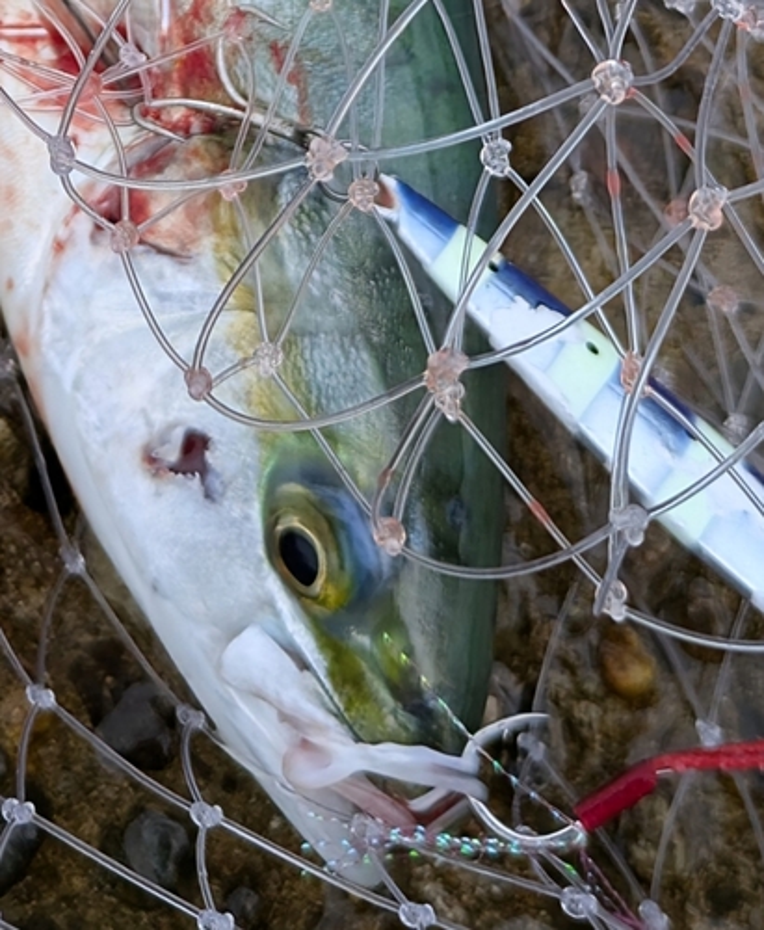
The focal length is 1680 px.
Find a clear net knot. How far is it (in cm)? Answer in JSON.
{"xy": [447, 380], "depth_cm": 26.3}
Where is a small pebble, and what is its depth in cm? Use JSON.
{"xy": [140, 728], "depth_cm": 34.1}
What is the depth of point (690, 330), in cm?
33.7
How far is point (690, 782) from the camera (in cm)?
31.9
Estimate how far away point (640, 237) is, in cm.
34.5
